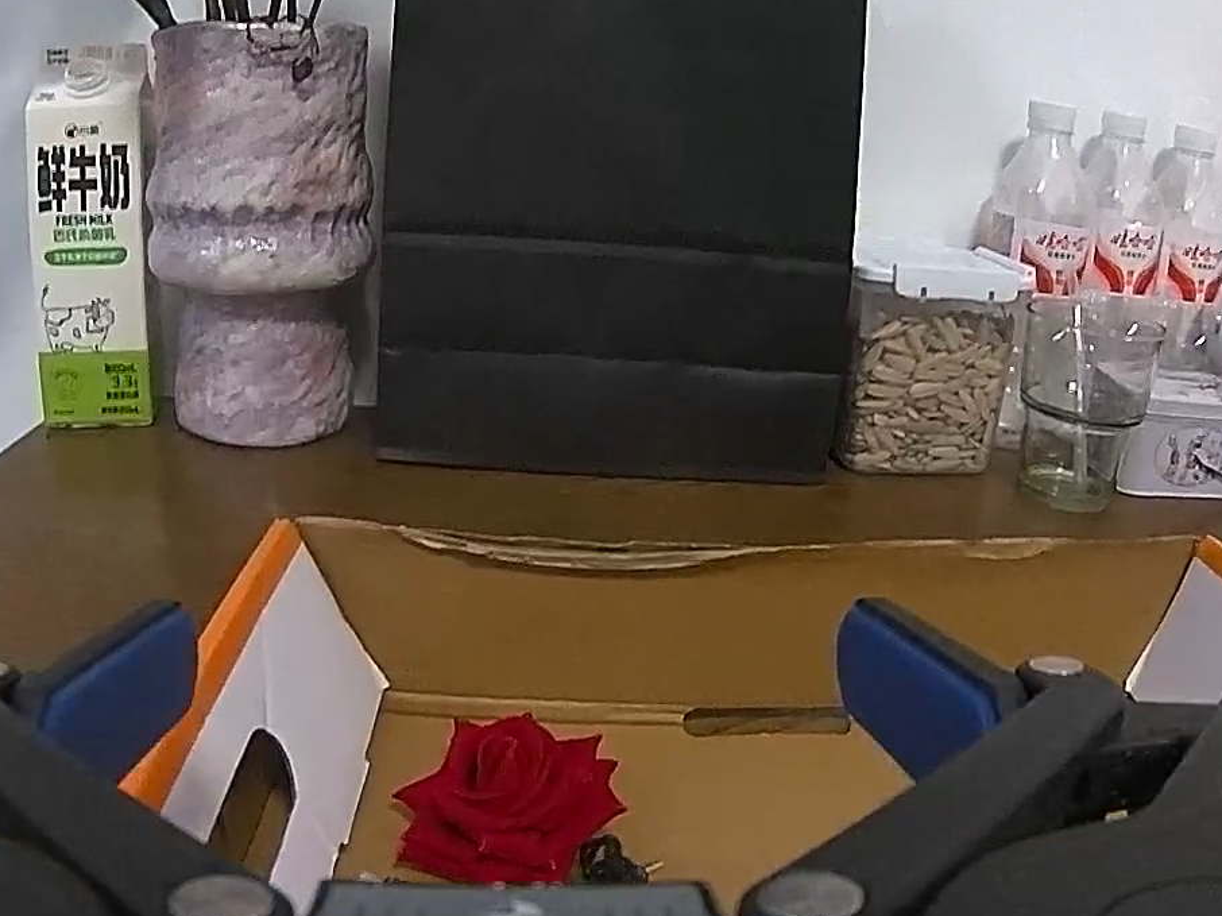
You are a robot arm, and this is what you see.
> Want the milk carton at [81, 116] closer to the image centre? Push it from which side, right or left?
Left
> Would the flower vase be in the half of this photo touching the neighbouring image if the neighbour went on the right?
No
> If a hand at the photo's centre retreats from the milk carton at [81, 116], does it go right or left?
Right
